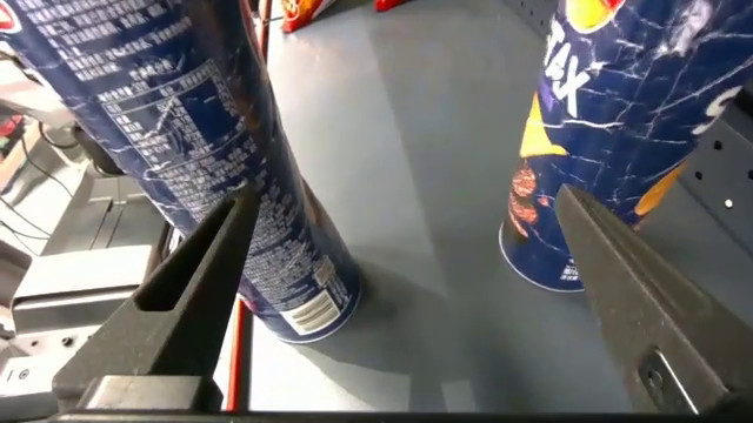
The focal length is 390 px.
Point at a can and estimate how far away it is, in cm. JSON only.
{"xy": [150, 64], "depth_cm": 10.2}
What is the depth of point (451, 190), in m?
0.28
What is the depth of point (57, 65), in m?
0.10
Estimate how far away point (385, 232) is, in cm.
26.8
